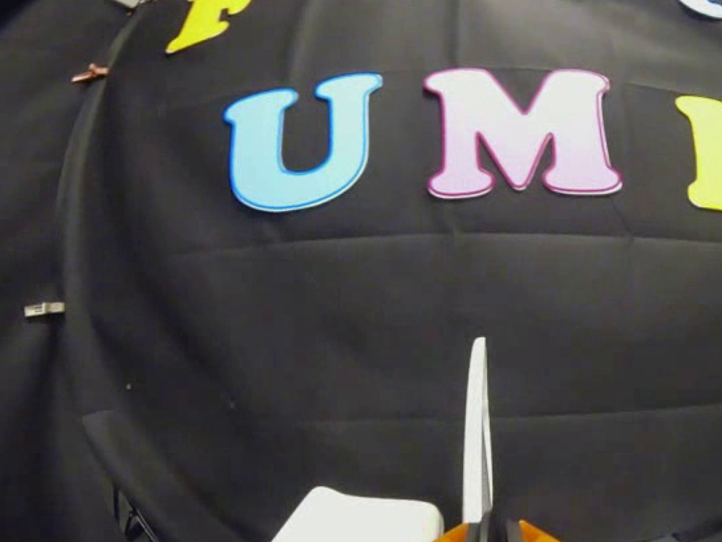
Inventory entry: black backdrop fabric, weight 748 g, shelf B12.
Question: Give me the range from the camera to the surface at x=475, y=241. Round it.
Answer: 81 cm

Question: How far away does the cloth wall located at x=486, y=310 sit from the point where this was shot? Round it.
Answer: 81 cm

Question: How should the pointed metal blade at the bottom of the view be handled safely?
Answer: Keep its tip away from people.

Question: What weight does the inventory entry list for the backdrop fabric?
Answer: The entry lists a weight of 748 g.

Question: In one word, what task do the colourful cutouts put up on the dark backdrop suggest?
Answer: Decorating.

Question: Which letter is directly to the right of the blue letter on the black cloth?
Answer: The pink letter M is directly to the right of the blue one.

